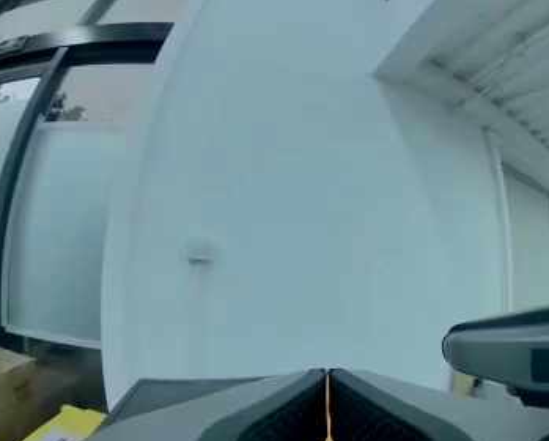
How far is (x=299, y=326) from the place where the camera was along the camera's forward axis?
3.024 ft

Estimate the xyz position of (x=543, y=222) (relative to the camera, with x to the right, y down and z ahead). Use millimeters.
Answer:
(2716, -80, 1511)

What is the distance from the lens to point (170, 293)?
34.77 inches

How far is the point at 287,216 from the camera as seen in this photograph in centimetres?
101.5

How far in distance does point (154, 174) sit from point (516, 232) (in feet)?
8.339

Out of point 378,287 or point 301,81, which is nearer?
point 378,287

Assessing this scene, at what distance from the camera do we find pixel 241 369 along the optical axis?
85.2 cm

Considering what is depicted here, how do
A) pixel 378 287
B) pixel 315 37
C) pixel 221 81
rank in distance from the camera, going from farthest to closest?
pixel 315 37
pixel 221 81
pixel 378 287

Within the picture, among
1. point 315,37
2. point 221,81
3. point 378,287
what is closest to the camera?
point 378,287

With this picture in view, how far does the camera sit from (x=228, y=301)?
90.8cm

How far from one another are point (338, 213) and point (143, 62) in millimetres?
1563

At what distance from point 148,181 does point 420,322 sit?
143.2 cm

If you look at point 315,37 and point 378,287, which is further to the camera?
point 315,37

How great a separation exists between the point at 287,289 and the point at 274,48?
1250mm

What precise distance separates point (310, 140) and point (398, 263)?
737 mm

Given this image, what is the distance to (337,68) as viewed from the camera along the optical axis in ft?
4.042

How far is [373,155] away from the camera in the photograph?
1150 millimetres

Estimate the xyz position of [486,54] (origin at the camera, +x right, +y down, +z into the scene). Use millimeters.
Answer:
(1293, -1165, 1033)

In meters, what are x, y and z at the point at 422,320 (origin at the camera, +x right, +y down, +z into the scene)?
(0.755, 0.515, 1.008)

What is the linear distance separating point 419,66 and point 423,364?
1801 millimetres

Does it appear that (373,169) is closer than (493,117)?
Yes

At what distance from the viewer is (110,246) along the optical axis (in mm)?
876

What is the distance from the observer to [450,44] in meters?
1.094
